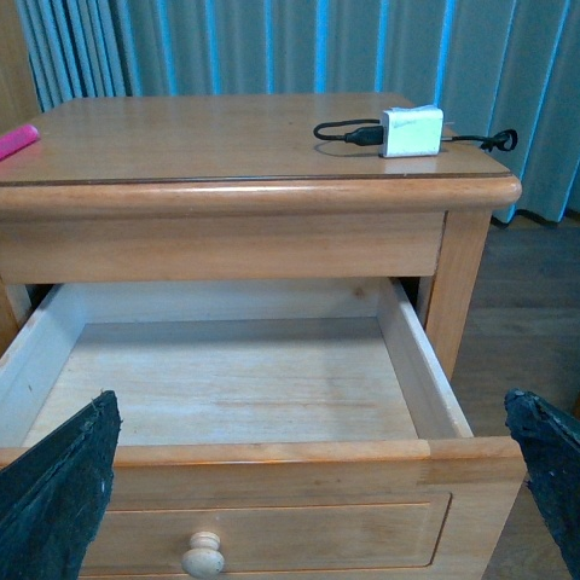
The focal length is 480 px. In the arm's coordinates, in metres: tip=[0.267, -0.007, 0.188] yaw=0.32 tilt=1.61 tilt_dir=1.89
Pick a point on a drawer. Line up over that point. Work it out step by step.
Drawer: pixel (243, 457)
Spot straight below the gripper: (305, 565)
Error right in the picture ~ -0.026 m
Error up in the picture ~ 0.108 m
Picture right, in the arm's axes = (cos(yaw), sin(yaw)) = (cos(0.32), sin(0.32)) = (0.949, 0.315)
Picture up, in the arm's axes = (-sin(yaw), cos(yaw)) = (-0.315, 0.949)
Move = error right * picture right + error up * picture up = -0.026 * (0.949, 0.315) + 0.108 * (-0.315, 0.949) = (-0.059, 0.094) m
Target = tip + move = (0.267, -0.007) + (-0.059, 0.094) = (0.208, 0.087) m
Length of the move = sqrt((-0.059)**2 + 0.094**2) = 0.111 m
Lined up before moving (within 0.02 m)? 0.111 >= 0.02, so no
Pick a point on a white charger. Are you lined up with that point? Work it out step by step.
White charger: pixel (415, 131)
Spot straight below the gripper: (305, 565)
Error right in the picture ~ 0.114 m
Error up in the picture ~ 0.343 m
Picture right, in the arm's axes = (cos(yaw), sin(yaw)) = (cos(0.32), sin(0.32)) = (0.949, 0.315)
Picture up, in the arm's axes = (-sin(yaw), cos(yaw)) = (-0.315, 0.949)
Move = error right * picture right + error up * picture up = 0.114 * (0.949, 0.315) + 0.343 * (-0.315, 0.949) = (0.000, 0.361) m
Target = tip + move = (0.267, -0.007) + (0.000, 0.361) = (0.267, 0.354) m
Length of the move = sqrt(0.000**2 + 0.361**2) = 0.361 m
Lined up (within 0.02 m)? 0.361 >= 0.02, so no
